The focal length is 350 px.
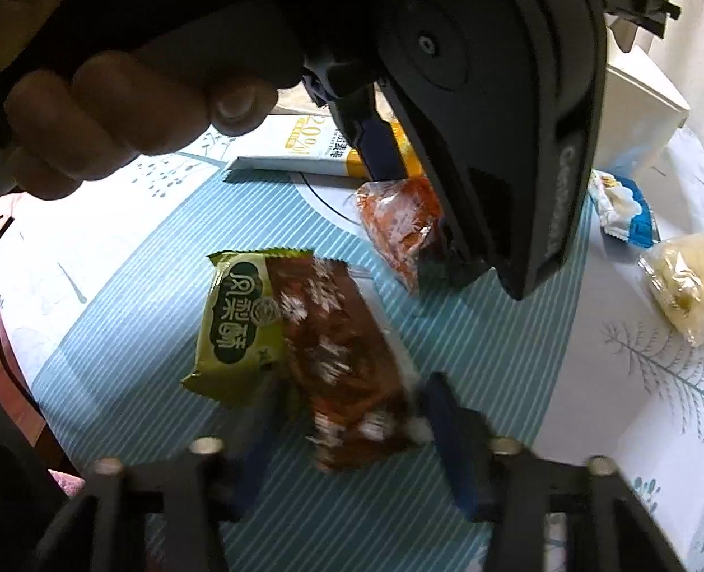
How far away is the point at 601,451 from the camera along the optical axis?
10.8 cm

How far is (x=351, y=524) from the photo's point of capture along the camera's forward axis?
0.104 meters

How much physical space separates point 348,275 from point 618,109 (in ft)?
0.663

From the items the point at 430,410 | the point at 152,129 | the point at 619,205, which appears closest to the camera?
the point at 152,129

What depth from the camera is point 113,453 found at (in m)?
0.115

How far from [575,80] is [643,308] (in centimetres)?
17.9

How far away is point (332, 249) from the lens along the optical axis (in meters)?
0.169

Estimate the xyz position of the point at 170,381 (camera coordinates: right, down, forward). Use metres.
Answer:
(-0.082, 0.043, 0.135)

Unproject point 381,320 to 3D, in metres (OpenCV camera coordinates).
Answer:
(0.011, 0.013, 0.131)

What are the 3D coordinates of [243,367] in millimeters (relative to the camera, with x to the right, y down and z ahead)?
(-39, 29, 117)

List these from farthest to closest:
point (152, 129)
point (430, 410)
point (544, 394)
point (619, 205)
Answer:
point (619, 205) → point (544, 394) → point (430, 410) → point (152, 129)

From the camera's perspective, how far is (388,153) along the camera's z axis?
14.5 cm

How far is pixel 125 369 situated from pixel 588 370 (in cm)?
22.2

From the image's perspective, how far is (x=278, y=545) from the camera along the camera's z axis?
0.100 metres

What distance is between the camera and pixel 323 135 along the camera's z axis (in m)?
0.191

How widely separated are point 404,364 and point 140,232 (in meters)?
0.176

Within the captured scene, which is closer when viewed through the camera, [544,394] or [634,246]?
[544,394]

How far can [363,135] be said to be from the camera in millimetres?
135

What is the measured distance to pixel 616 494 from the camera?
0.049m

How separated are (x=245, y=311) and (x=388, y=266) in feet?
0.234

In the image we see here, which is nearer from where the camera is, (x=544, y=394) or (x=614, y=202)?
(x=544, y=394)

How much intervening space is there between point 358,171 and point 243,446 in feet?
0.504

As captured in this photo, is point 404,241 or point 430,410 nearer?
point 430,410
